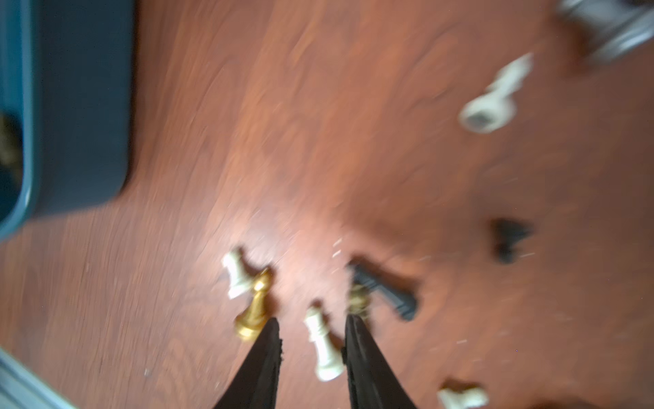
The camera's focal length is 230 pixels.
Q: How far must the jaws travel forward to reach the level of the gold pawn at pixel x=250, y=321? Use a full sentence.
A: In the gripper's forward direction, the gap from the tips to the gold pawn at pixel x=250, y=321 measures 0.045 metres.
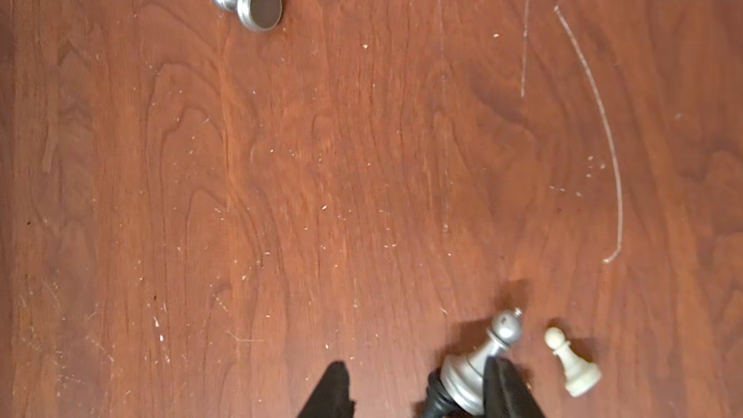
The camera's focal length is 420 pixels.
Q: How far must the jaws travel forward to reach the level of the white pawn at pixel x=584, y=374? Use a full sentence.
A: In the gripper's forward direction, the gap from the tips to the white pawn at pixel x=584, y=374 measures 0.050 metres.
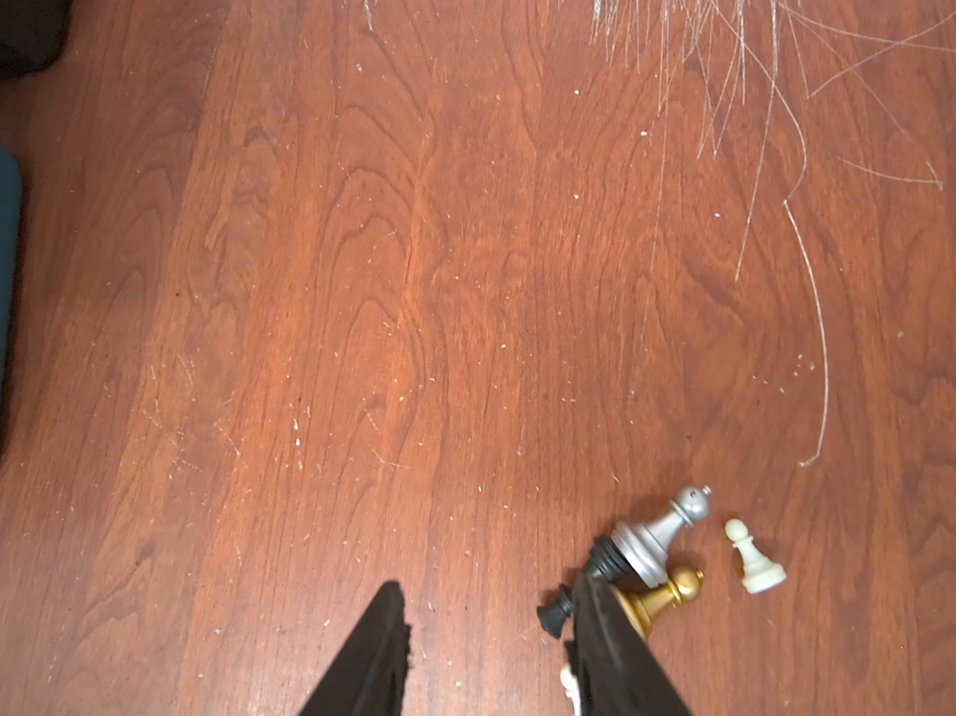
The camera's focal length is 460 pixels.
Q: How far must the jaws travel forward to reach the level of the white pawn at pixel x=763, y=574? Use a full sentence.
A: In the gripper's forward direction, the gap from the tips to the white pawn at pixel x=763, y=574 measures 0.058 metres.
